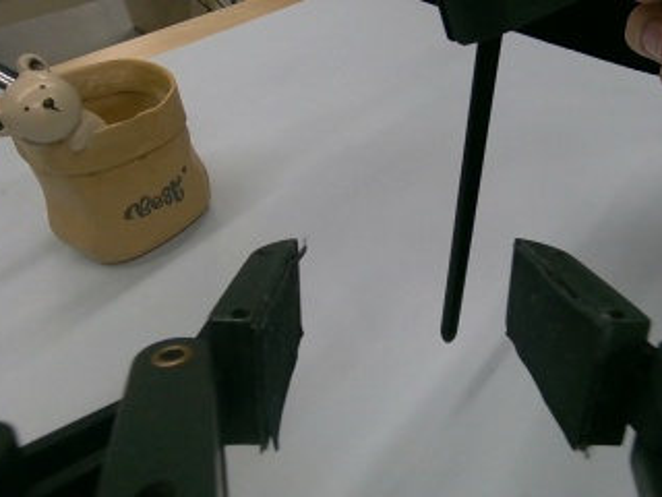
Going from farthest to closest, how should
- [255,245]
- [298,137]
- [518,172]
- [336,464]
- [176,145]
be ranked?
[298,137], [518,172], [255,245], [176,145], [336,464]

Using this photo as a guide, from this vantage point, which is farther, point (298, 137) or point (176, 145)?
point (298, 137)

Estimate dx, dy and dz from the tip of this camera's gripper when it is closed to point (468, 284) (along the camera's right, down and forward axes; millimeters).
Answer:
(56, 12, 121)

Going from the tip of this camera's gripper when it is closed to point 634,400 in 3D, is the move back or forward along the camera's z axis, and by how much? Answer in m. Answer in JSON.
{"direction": "back", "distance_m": 0.045}

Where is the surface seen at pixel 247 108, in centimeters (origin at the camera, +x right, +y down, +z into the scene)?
(-6.5, -11.0, 35.7)

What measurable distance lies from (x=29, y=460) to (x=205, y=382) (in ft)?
0.078

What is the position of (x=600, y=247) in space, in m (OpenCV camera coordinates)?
(0.155, -0.001, 0.248)

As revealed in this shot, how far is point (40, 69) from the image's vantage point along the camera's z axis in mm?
187

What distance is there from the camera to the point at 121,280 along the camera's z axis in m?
0.244

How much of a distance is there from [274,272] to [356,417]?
0.123 metres

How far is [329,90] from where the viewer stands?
374 mm

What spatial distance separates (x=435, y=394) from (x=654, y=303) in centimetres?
12.9

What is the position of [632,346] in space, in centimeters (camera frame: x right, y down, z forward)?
(4.6, 1.5, 6.6)

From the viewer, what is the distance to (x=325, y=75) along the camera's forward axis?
15.36 inches

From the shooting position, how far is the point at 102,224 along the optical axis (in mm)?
227

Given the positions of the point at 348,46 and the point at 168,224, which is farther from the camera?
the point at 348,46

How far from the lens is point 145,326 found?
8.82 inches

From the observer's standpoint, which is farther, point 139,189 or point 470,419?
point 139,189

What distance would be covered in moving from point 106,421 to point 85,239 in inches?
7.57

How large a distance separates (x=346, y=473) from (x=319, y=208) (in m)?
0.153

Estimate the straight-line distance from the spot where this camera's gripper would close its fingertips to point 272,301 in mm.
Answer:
43

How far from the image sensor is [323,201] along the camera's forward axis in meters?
0.281

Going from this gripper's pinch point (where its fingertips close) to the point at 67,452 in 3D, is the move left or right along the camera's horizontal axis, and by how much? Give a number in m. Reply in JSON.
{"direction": "left", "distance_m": 0.053}

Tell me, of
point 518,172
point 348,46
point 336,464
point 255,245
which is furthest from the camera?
point 348,46

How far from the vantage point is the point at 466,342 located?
21.1 cm

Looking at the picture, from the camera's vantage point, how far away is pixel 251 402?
0.076 metres

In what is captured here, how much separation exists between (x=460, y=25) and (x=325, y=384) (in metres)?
0.153
